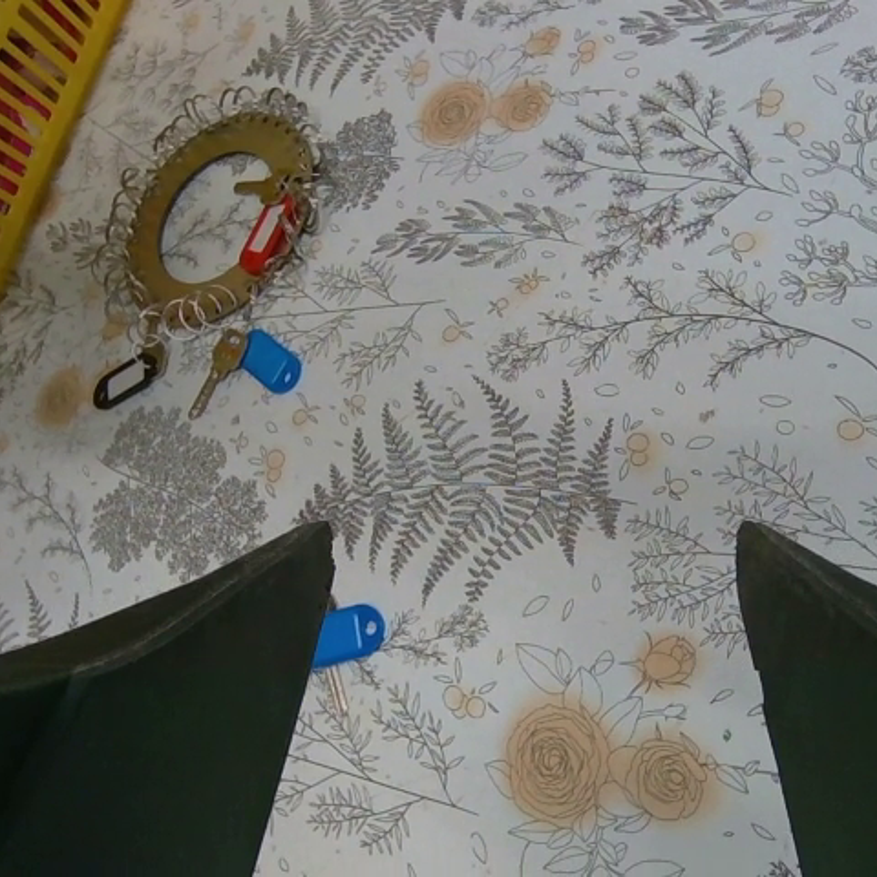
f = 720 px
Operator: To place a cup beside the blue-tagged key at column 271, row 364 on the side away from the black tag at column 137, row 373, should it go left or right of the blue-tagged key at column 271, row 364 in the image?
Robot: right
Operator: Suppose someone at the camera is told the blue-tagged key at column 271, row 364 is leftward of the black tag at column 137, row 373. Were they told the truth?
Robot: no
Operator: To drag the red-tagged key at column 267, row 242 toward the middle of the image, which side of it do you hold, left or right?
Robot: right
